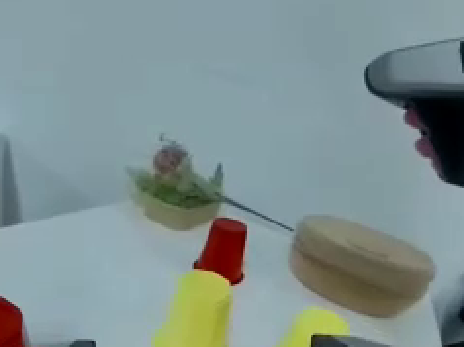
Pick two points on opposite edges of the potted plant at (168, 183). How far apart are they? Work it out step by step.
Actual size ≈ 17.0 cm
Opposite edges: (139, 169), (218, 207)
Apparent size = √((218 − 139)² + (207 − 169)²) = 88 px
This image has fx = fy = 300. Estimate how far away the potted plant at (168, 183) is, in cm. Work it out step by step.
Distance from the camera = focal length × actual size / apparent size = 300 × 17.0 / 88 = 58.0 cm
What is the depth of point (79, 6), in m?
0.60
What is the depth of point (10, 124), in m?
0.65
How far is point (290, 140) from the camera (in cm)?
79.1
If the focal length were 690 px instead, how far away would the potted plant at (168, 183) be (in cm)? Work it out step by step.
Distance from the camera = focal length × actual size / apparent size = 690 × 17.0 / 88 = 133.3 cm
